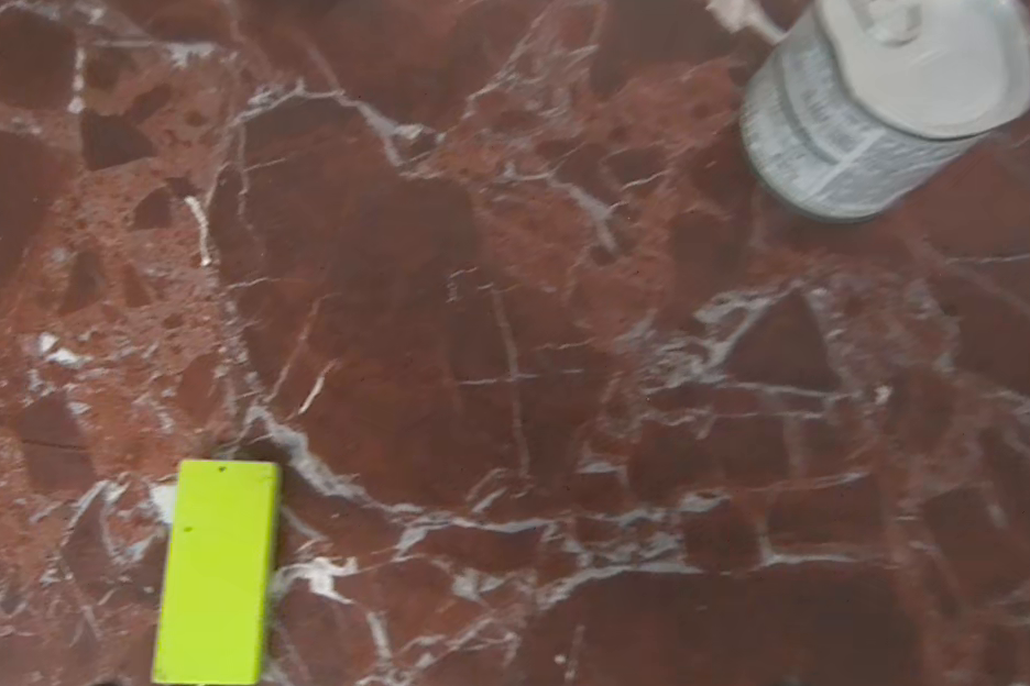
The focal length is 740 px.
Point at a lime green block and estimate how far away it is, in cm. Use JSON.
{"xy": [219, 560], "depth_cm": 22.5}
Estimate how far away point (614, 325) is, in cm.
27.7
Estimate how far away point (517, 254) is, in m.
0.28
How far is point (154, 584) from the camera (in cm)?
23.5
